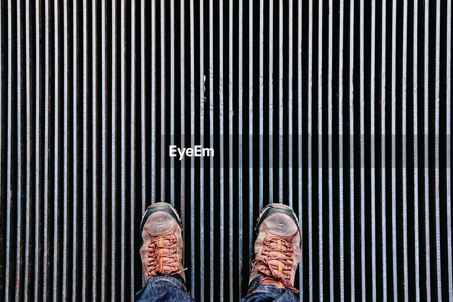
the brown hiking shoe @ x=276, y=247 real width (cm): 10.8
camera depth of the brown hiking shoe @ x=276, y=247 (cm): 75.4
